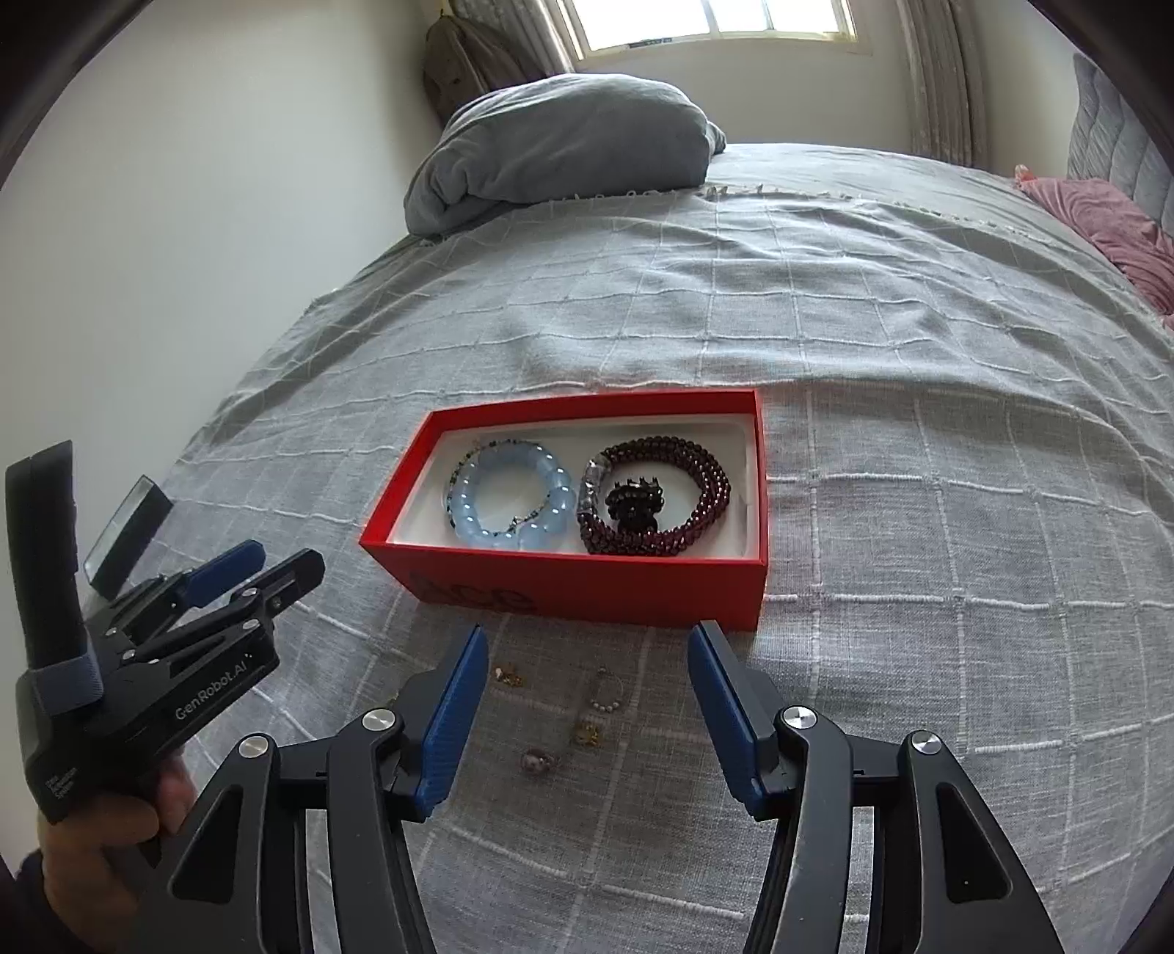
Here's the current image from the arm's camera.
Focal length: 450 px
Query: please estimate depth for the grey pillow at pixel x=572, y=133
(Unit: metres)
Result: About 0.549 m.
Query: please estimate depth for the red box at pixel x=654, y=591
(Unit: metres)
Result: About 0.165 m.
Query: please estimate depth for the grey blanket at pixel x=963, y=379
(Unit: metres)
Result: About 0.204 m.
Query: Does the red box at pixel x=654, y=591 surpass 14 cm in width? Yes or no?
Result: no
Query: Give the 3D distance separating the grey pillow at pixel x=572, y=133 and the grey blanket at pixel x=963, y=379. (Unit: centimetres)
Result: Estimated: 69.7 cm.
